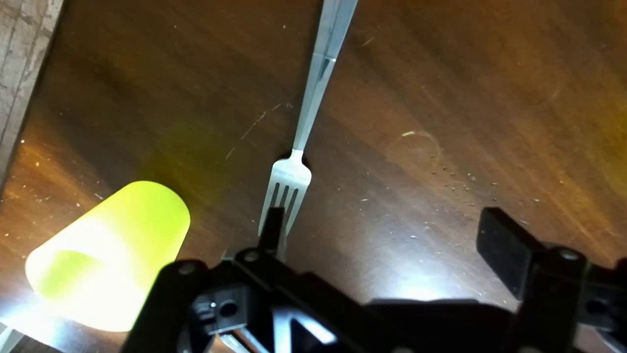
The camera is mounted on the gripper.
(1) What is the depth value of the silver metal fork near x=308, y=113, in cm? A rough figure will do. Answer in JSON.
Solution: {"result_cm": 23}
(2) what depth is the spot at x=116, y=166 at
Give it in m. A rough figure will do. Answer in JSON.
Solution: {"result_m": 0.27}
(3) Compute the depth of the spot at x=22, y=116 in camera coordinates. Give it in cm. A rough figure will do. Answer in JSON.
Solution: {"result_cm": 26}
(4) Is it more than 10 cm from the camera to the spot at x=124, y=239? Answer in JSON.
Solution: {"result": true}
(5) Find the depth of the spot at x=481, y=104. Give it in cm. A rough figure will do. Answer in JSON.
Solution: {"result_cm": 21}
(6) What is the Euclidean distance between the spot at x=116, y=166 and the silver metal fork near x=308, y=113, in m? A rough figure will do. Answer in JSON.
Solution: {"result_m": 0.16}
